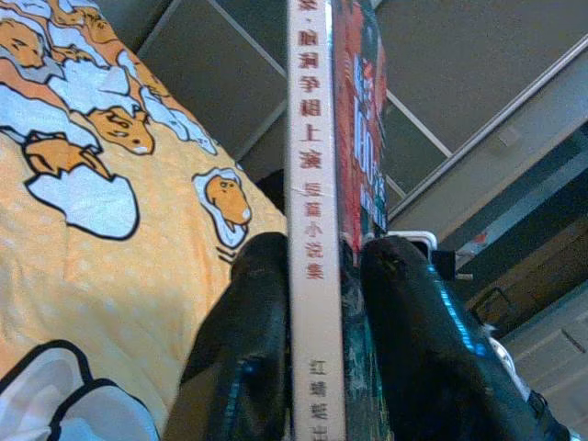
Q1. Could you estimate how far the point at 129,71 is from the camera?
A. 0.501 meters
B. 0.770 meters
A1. B.

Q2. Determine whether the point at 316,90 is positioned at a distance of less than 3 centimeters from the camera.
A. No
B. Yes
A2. A.

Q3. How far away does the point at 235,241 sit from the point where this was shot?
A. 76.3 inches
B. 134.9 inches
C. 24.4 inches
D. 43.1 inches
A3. C.

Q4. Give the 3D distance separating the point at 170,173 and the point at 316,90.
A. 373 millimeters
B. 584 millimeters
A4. B.

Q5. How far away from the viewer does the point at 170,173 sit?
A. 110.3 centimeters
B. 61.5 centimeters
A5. B.

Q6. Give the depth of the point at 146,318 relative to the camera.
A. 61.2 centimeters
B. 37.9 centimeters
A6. B.

